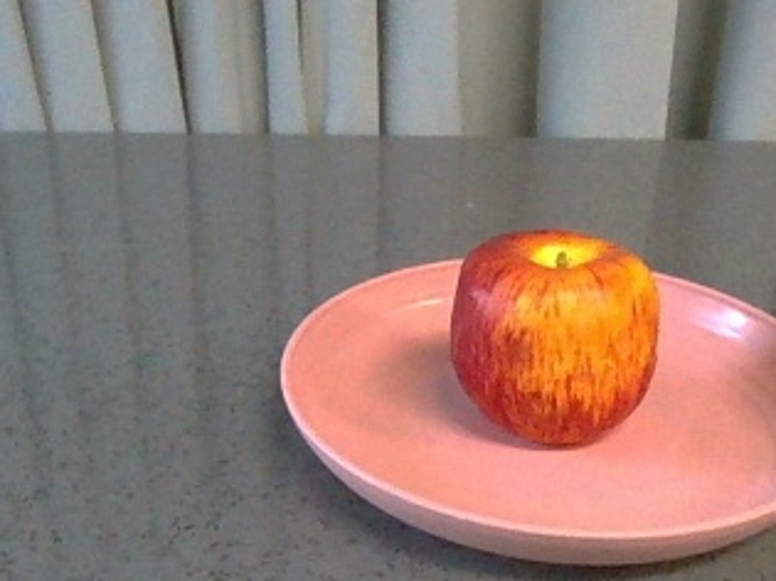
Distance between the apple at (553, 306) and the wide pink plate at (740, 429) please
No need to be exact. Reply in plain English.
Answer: The distance of the apple at (553, 306) from the wide pink plate at (740, 429) is about 9 centimeters.
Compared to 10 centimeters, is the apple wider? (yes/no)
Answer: No.
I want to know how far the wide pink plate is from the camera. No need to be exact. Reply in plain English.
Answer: From where the picture was taken, the wide pink plate is about 35 centimeters away.
